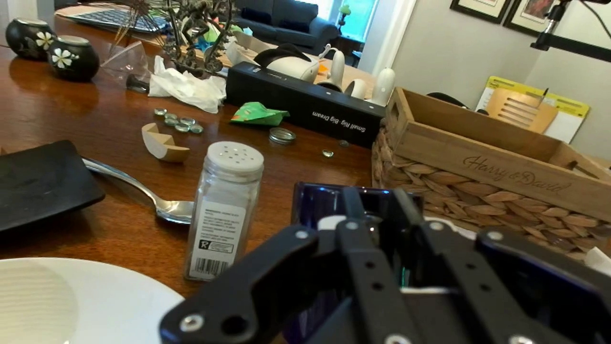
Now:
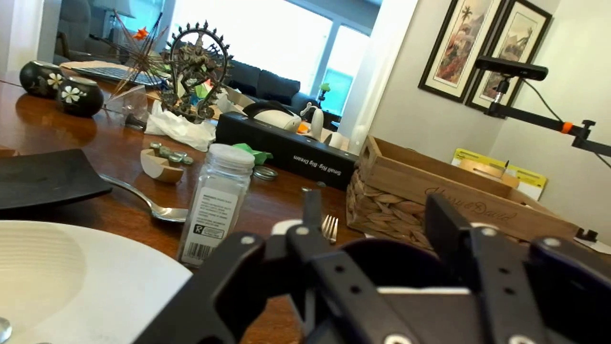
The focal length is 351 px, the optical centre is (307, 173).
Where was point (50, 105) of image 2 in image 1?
[44, 70]
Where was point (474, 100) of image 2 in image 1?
[514, 20]
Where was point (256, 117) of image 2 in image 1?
[269, 67]
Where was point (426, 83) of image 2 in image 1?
[460, 2]
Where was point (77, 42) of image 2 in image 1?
out of view
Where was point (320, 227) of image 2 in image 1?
on the gripper
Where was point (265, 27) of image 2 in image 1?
out of view
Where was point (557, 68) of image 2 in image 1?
out of view
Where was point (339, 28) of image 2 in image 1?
out of view
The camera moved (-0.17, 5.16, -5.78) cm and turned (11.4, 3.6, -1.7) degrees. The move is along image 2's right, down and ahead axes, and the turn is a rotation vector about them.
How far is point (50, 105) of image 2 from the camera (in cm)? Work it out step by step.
Same point in image 1: (44, 70)
Lens distortion: small
With the camera's turn undone = (44, 70) rotated by (-11.4, -3.6, 1.7) degrees = (22, 131)
Parallax in x = 22 - 50 = -28 px
Pixels from centre = 22 - 307 = -285 px
Depth = (focal length * move right - pixels from centre * move ahead) / parallax = (351 * (-0.17) - (-285) * (-5.78)) / (-28) = (-59.67 - 1647.3) / (-28) = -1706.97 / (-28) = 61.0 cm
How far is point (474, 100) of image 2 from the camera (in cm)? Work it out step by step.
Same point in image 1: (514, 20)
Lens distortion: small
With the camera's turn undone = (514, 20) rotated by (-11.4, -3.6, 1.7) degrees = (477, 106)
Parallax in y = 106 - 100 = 6 px, too small to triangulate
Estimated depth ~ 259.3 cm
